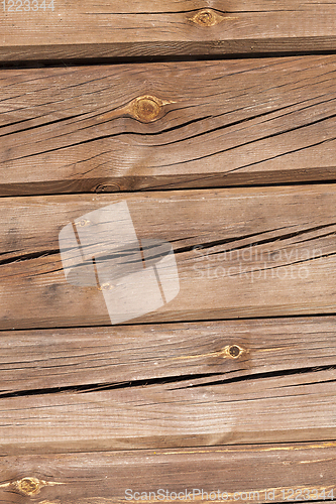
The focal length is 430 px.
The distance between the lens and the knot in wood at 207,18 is 0.498 metres.
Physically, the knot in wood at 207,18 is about 0.037 metres in length.
